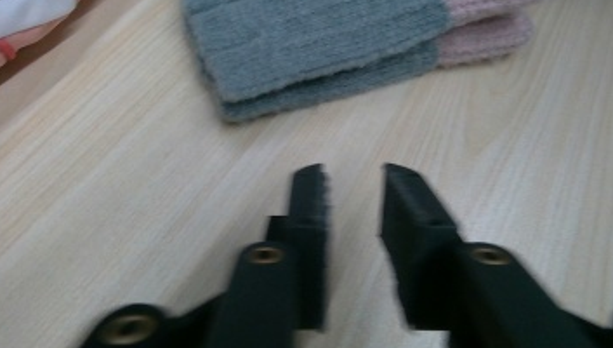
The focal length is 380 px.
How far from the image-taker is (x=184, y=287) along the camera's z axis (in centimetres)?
12.2

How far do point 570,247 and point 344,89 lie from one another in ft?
0.360

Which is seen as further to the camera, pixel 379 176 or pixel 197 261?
pixel 379 176

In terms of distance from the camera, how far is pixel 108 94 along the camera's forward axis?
14.9 centimetres

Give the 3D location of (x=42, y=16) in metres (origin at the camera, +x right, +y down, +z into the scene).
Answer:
(-0.095, -0.057, 0.138)

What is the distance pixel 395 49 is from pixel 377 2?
2.2 cm

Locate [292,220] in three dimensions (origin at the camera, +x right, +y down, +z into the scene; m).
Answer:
(-0.003, 0.010, 0.079)

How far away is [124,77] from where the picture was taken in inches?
6.02

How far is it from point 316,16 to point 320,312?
12.6 centimetres

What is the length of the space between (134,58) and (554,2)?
0.227 m

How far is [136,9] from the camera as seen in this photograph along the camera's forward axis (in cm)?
17.0

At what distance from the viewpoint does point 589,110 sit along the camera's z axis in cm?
17.6

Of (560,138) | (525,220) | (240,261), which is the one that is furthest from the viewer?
(560,138)

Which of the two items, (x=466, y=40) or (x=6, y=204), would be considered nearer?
(x=6, y=204)

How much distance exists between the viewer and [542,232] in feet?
0.475

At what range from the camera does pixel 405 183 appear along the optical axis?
3.63 inches

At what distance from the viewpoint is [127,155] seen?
0.455 ft

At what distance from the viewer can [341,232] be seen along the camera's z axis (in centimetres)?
13.6

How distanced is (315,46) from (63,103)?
0.327 ft

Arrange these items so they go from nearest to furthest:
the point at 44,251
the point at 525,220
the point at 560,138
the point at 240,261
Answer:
the point at 240,261
the point at 44,251
the point at 525,220
the point at 560,138

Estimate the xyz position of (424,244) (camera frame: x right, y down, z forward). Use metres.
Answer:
(0.024, 0.014, 0.075)

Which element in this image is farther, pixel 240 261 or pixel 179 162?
pixel 179 162

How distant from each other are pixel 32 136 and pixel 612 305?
0.724ft
